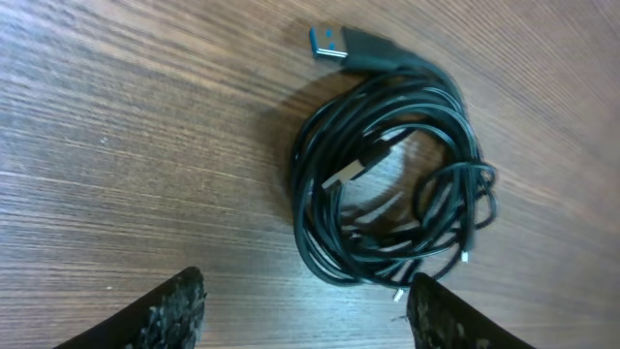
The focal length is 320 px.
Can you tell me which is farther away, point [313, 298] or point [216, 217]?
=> point [313, 298]
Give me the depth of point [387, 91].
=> approx. 12.8 cm
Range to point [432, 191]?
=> approx. 17.9 cm
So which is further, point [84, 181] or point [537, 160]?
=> point [537, 160]
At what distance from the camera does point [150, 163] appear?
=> approx. 11.6 cm
